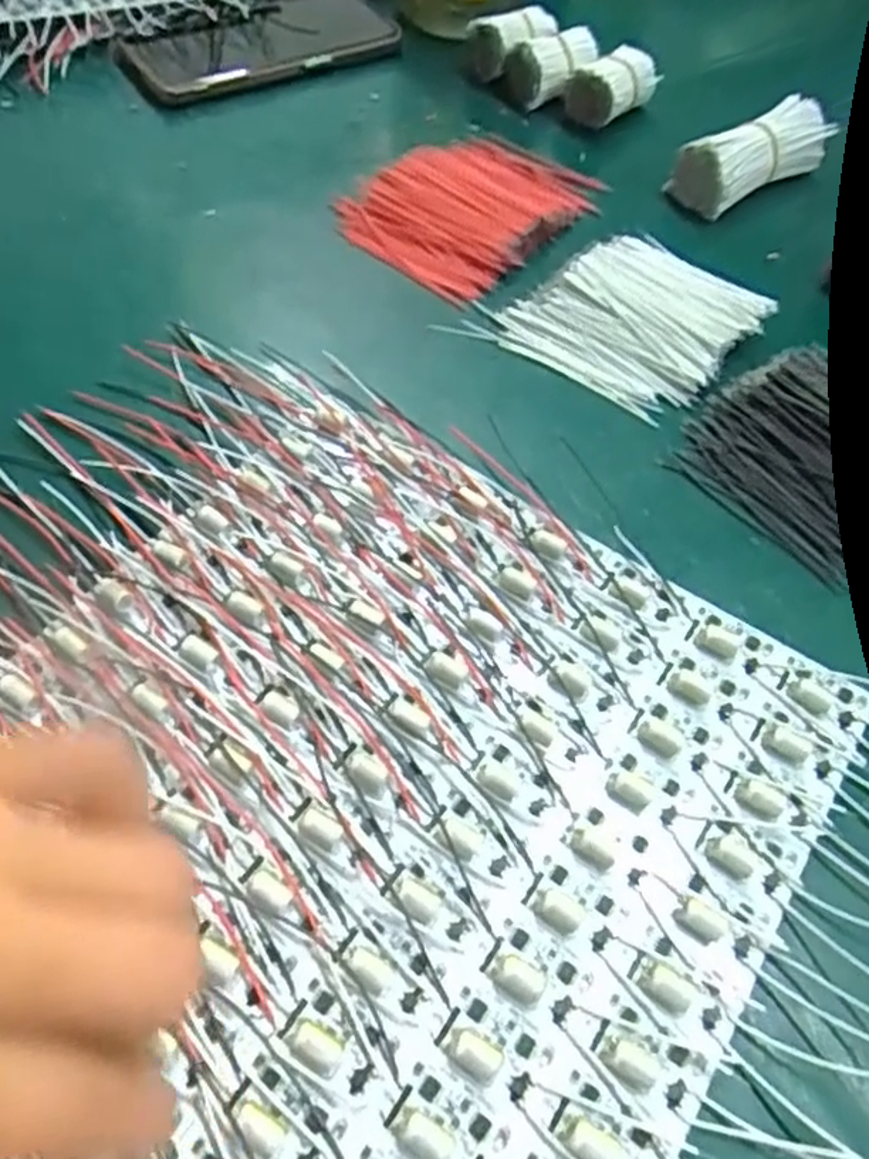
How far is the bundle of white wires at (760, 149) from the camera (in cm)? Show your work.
Opposite edges: (666, 196), (825, 117)
Real span ≈ 9.6 cm
Apparent span = √((825 − 666)² + (196 − 117)²) = 178 px
Focal length ≈ 870 px
Depth = focal length × real span ÷ apparent span = 870 × 9.6 ÷ 178 = 46.9 cm
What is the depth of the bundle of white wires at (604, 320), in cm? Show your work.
Opposite edges: (435, 329), (775, 302)
Real span ≈ 15.7 cm
Apparent span = √((775 − 435)² + (329 − 302)²) = 341 px
Depth = focal length × real span ÷ apparent span = 870 × 15.7 ÷ 341 = 40.1 cm
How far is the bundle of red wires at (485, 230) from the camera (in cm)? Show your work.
Opposite edges: (334, 211), (604, 186)
Real span ≈ 14.1 cm
Apparent span = √((604 − 334)² + (211 − 186)²) = 271 px
Depth = focal length × real span ÷ apparent span = 870 × 14.1 ÷ 271 = 45.3 cm
